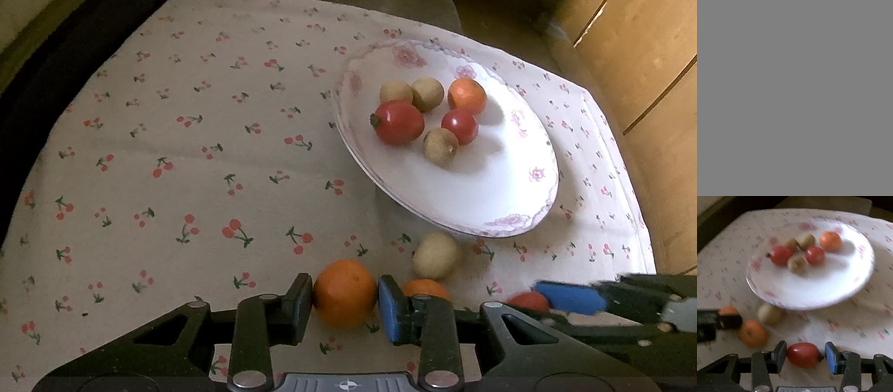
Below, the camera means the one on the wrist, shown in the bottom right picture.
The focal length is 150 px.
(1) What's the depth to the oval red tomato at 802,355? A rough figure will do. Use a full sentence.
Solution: The distance between the camera and the oval red tomato at 802,355 comes out to 129 millimeters.
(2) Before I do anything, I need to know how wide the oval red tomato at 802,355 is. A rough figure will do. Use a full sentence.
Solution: The estimated width of the oval red tomato at 802,355 is 28 millimeters.
